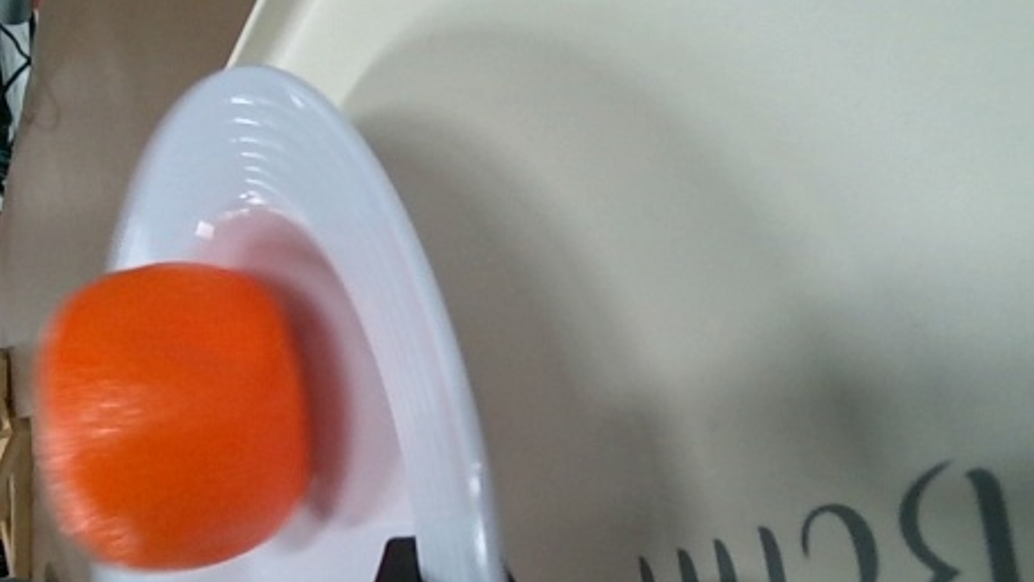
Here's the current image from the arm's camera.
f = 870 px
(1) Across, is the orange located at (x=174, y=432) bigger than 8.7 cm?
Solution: No.
